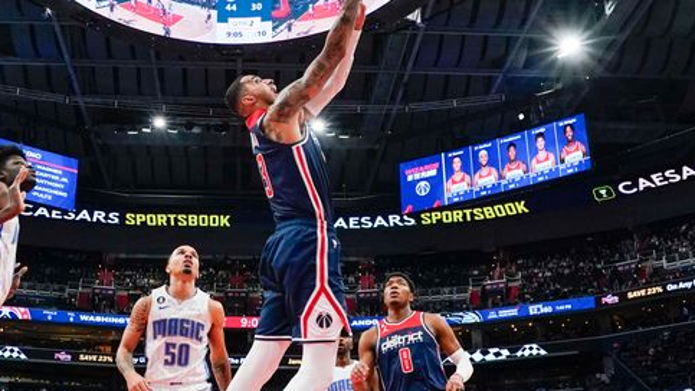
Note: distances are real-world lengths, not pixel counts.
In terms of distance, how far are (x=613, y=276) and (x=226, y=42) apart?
19365 millimetres

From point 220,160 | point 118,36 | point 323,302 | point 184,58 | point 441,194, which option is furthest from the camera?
point 220,160

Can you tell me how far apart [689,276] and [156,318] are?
26.3 m

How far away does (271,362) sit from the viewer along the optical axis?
498 centimetres

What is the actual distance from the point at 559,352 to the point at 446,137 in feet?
30.1

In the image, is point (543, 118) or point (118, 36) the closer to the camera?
point (118, 36)

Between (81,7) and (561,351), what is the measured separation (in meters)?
22.0

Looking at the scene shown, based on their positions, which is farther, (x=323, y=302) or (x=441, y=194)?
(x=441, y=194)

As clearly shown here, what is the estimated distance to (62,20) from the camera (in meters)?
22.5

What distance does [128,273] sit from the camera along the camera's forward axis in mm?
35788

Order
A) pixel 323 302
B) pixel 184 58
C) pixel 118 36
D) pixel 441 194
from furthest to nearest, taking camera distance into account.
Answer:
pixel 441 194, pixel 184 58, pixel 118 36, pixel 323 302

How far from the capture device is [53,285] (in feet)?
110

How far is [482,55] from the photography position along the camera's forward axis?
26.7m

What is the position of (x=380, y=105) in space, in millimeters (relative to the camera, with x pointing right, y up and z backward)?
(1089, 3003, -28313)

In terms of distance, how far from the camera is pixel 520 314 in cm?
3230

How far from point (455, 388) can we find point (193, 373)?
225 cm

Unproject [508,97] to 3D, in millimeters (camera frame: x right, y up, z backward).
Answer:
(5589, 3432, -29879)

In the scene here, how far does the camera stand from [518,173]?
91.3 ft

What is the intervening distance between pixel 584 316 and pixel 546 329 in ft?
6.19

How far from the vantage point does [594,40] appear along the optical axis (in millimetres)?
25202

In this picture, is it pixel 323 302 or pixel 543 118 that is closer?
pixel 323 302

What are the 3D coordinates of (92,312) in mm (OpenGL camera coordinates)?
(-9987, -4601, -32316)

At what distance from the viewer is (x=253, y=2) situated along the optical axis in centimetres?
2067
